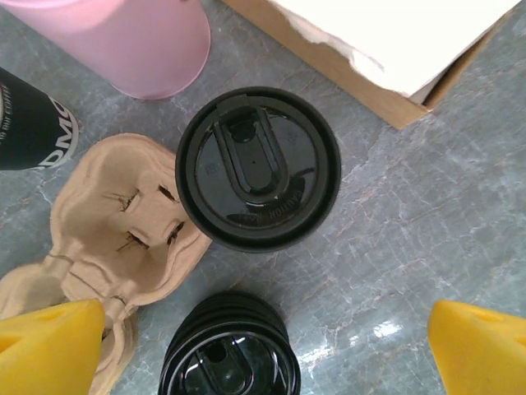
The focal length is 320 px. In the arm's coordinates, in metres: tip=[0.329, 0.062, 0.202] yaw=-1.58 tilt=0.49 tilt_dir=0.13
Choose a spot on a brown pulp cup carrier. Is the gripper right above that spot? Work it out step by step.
Brown pulp cup carrier: at (126, 242)
Going straight down, the gripper lands at: (282, 241)
Offset right in the picture ≈ -0.123 m
Offset up in the picture ≈ 0.001 m
Picture right, in the arm's axes = (cos(yaw), sin(yaw)) = (cos(-1.58), sin(-1.58)) = (-0.009, -1.000)
Picture up, in the arm's axes = (-sin(yaw), cos(yaw)) = (1.000, -0.009)
Move = offset right × picture right + offset up × picture up = -0.123 × (-0.009, -1.000) + 0.001 × (1.000, -0.009) = (0.002, 0.123) m
New position = tip + move = (0.329, 0.062) + (0.002, 0.123) = (0.331, 0.185) m
Length of the move = √(0.002² + 0.123²) = 0.123 m
Lined up (within 0.02 m)? 0.123 ≥ 0.02, so no
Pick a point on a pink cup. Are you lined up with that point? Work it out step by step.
Pink cup: at (149, 45)
Going straight down, the gripper lands at: (282, 241)
Offset right in the picture ≈ -0.084 m
Offset up in the picture ≈ 0.134 m
Picture right, in the arm's axes = (cos(yaw), sin(yaw)) = (cos(-1.58), sin(-1.58)) = (-0.009, -1.000)
Picture up, in the arm's axes = (-sin(yaw), cos(yaw)) = (1.000, -0.009)
Move = offset right × picture right + offset up × picture up = -0.084 × (-0.009, -1.000) + 0.134 × (1.000, -0.009) = (0.135, 0.083) m
New position = tip + move = (0.329, 0.062) + (0.135, 0.083) = (0.464, 0.145) m
Length of the move = √(0.135² + 0.083²) = 0.158 m
Lined up (within 0.02 m)? 0.158 ≥ 0.02, so no
